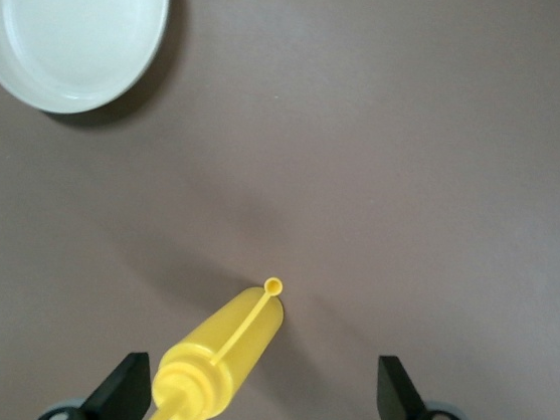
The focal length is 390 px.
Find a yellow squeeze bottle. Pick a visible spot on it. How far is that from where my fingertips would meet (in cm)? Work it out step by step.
Where the fingertips would meet: pixel (267, 364), depth ≈ 16.4 cm
Yellow squeeze bottle: pixel (200, 376), depth ≈ 21.6 cm
Forward = object depth - fingertip depth = 21.6 - 16.4 = 5.2 cm
Right of the fingertips ≈ -4.1 cm
Down from the fingertips ≈ 2.6 cm
Straight-line distance = √(forward² + right² + down²) = √(5.2² + (-4.1)² + 2.6²) = 7.1 cm
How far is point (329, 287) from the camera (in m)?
0.349
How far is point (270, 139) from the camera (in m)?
0.344
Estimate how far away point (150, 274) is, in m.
0.380
